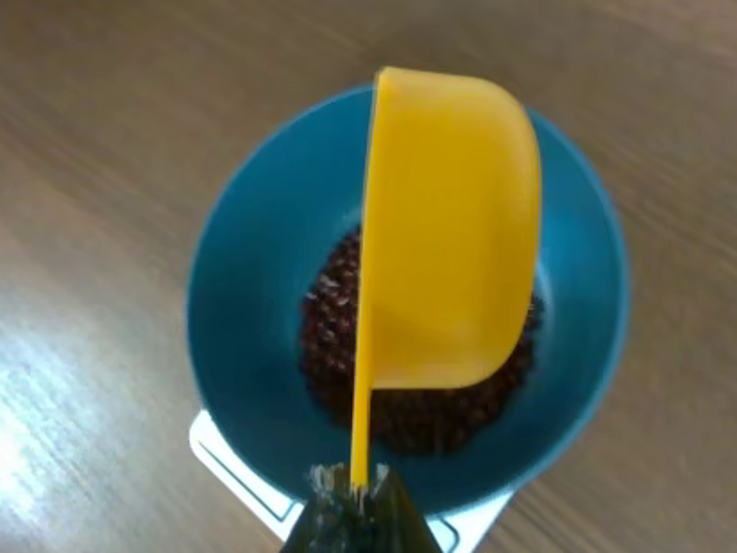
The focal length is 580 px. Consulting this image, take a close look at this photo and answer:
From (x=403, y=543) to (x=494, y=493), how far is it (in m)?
0.133

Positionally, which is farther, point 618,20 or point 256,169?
point 618,20

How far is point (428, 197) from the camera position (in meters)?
0.103

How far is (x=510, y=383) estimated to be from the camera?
0.252 m

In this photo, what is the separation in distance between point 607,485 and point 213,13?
0.397 meters

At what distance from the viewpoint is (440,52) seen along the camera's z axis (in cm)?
35.8

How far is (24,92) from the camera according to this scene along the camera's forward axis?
0.461 meters

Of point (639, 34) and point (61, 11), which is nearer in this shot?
point (639, 34)

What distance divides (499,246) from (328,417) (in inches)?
7.03

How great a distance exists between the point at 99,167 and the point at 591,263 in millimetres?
347

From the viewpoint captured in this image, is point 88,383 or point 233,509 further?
point 88,383

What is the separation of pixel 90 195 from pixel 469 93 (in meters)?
0.369

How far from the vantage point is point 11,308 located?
0.402 metres

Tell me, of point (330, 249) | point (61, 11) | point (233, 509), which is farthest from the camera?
point (61, 11)

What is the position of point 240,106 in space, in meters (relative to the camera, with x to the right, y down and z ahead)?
(-0.086, -0.114, 0.392)

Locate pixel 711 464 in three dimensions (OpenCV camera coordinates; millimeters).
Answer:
(153, 84, 257)

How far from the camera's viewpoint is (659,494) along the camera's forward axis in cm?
26.0

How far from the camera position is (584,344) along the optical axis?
220mm

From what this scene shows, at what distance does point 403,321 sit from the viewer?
0.102 meters

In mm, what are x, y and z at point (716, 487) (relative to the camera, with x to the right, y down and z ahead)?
(154, 93, 254)

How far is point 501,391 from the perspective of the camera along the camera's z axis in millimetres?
252

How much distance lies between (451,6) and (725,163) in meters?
0.186

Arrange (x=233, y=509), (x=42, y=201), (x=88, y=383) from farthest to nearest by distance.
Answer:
(x=42, y=201)
(x=88, y=383)
(x=233, y=509)
